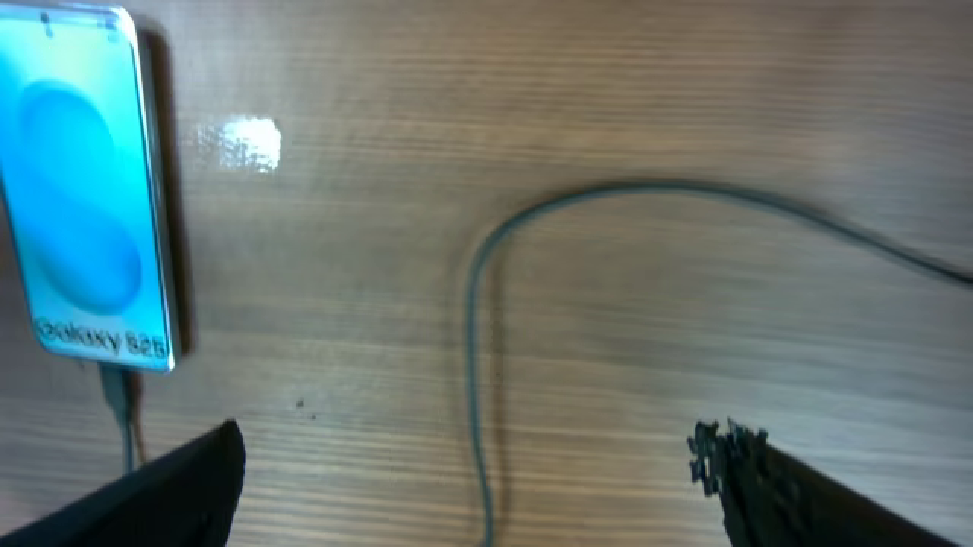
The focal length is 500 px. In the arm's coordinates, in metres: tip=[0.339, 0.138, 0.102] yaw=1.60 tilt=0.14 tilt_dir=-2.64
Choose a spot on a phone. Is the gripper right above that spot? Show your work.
Phone: at (79, 142)
Where the gripper would land: (501, 273)
Error right in the image: about -0.168 m
Error up in the image: about 0.053 m
Image right, in the arm's axes = (cos(yaw), sin(yaw)) = (cos(1.60), sin(1.60)) = (-0.029, 1.000)
Image up, in the arm's axes = (-sin(yaw), cos(yaw)) = (-1.000, -0.029)
Move = error right * image right + error up * image up = -0.168 * (-0.029, 1.000) + 0.053 * (-1.000, -0.029) = (-0.048, -0.170) m
New position = tip + move = (0.339, 0.138) + (-0.048, -0.170) = (0.291, -0.032) m
Length of the move = sqrt((-0.048)^2 + (-0.170)^2) = 0.177 m
Lined up (within 0.02 m)? 0.177 >= 0.02, so no
